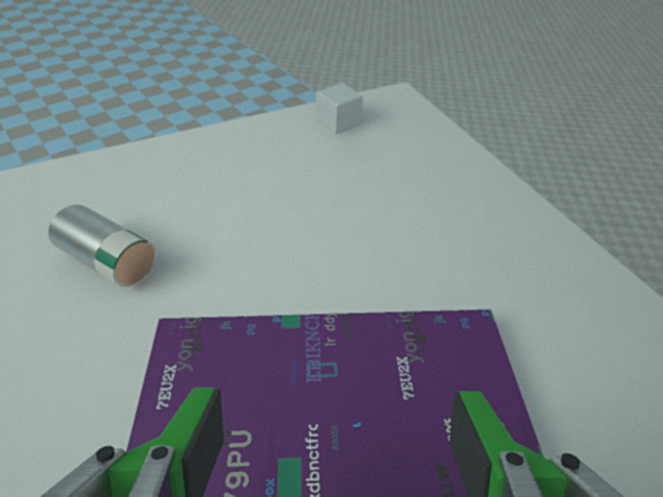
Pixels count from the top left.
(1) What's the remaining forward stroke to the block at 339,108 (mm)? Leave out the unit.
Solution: 271
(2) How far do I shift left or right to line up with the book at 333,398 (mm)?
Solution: left 2
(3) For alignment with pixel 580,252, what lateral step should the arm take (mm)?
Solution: right 178
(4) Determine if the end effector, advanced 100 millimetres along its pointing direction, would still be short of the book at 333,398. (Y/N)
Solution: N
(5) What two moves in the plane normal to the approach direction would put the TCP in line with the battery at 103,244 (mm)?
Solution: left 143, then up 32
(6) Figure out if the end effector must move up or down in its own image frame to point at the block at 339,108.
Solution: up
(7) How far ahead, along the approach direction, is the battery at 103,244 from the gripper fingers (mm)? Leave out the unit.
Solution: 119
